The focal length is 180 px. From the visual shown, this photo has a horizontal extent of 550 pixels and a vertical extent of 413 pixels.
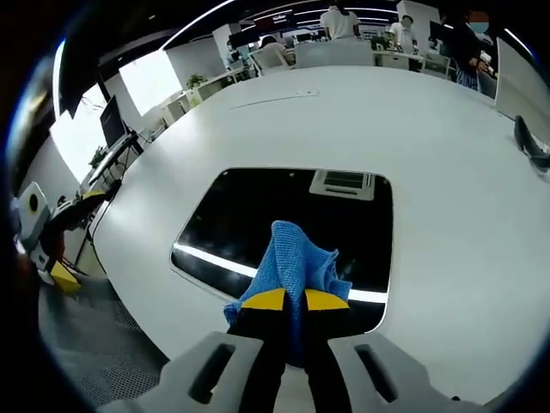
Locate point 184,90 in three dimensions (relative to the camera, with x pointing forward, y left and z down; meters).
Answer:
(3.638, 2.753, -3.270)

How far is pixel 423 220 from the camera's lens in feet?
0.460

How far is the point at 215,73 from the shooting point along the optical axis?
12.874 feet

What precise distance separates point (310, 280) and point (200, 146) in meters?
0.391

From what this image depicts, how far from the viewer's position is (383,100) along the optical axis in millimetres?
331

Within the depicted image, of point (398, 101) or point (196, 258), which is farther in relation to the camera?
point (398, 101)

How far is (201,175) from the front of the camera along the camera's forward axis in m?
0.288

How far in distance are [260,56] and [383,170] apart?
2.304 meters

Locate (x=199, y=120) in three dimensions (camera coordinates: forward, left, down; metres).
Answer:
(0.559, 0.311, -0.326)

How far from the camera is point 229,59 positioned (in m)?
3.269

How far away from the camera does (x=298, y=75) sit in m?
0.688

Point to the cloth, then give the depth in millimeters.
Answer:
[297, 261], 114 millimeters

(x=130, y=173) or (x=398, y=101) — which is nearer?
(x=398, y=101)

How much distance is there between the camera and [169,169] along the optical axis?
35.2 centimetres

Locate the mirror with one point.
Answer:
(258,216)

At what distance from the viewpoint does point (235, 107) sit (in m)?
0.524

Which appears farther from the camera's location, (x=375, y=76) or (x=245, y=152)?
(x=375, y=76)

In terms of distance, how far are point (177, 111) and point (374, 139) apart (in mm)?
5205

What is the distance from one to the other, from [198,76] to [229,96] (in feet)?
13.721
